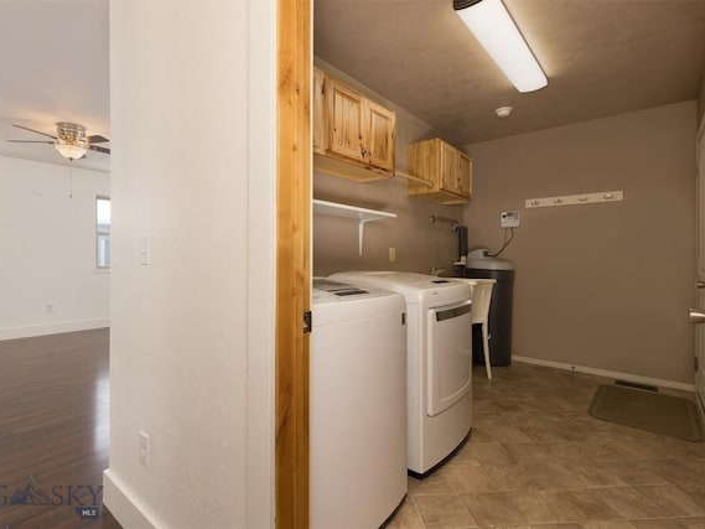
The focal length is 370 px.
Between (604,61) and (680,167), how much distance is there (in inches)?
57.7

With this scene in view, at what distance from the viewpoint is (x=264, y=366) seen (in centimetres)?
101

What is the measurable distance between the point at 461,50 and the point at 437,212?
1810mm

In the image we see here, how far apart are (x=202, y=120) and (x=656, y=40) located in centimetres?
287

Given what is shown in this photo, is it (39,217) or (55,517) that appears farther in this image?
(39,217)

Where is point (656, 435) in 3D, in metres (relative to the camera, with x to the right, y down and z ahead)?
(1.99, 1.12, 2.42)

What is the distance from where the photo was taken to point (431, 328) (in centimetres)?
187

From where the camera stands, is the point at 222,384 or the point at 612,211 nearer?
the point at 222,384

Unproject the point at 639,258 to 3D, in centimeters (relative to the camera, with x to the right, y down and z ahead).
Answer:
(273, -6, 350)

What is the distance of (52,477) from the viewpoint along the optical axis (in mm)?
1875

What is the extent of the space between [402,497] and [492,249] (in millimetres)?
3248

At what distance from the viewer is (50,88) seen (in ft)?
10.00

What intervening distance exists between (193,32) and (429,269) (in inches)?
120

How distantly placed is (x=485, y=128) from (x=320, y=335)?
353 centimetres

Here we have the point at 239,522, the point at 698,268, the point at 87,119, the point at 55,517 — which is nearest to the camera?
the point at 239,522

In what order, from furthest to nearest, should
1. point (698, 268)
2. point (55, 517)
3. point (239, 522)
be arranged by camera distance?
point (698, 268)
point (55, 517)
point (239, 522)

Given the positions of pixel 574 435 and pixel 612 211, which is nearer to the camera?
pixel 574 435

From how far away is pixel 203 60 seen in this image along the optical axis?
1.19 meters

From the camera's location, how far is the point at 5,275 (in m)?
5.02

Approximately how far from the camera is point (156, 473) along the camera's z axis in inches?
55.6

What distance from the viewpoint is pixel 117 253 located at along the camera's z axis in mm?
1644

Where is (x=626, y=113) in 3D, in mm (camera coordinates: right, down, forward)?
(2605, -1438, 3509)

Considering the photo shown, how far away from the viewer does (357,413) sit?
4.53ft
